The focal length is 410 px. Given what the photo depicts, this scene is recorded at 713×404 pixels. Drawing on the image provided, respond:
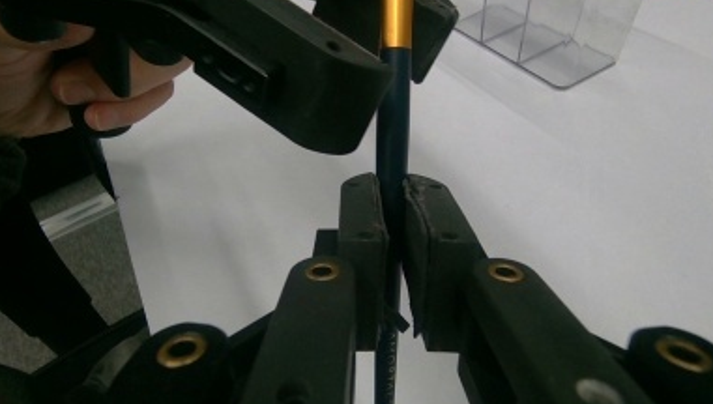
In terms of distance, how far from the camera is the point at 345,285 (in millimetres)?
70

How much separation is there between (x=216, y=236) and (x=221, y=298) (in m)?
0.042

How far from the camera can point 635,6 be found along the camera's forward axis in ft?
0.853

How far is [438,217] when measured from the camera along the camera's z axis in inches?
3.30

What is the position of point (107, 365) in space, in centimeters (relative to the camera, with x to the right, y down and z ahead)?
(-21.4, 14.1, 34.9)

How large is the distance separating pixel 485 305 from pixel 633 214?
0.196 metres

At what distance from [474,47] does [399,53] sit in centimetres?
27.0

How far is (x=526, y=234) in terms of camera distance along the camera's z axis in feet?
0.706

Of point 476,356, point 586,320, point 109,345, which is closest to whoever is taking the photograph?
point 476,356

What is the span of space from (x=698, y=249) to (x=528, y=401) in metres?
0.207

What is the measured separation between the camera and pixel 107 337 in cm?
41.1

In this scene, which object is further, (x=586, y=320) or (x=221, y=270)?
(x=221, y=270)

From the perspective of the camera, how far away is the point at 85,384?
0.350 m

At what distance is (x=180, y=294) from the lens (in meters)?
0.219

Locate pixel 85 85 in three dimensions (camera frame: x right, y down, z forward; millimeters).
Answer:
(-112, -48, 167)

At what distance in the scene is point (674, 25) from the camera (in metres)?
0.316

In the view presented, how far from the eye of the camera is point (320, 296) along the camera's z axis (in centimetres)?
6.7

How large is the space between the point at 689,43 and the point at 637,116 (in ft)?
0.331

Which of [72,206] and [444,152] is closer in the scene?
[444,152]

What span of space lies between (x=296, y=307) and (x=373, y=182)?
43 millimetres

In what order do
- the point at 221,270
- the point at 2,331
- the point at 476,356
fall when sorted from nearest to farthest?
1. the point at 476,356
2. the point at 221,270
3. the point at 2,331

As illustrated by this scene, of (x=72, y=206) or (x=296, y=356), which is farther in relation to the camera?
(x=72, y=206)

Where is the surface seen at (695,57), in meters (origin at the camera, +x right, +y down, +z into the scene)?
(0.245, -0.105, 0.290)
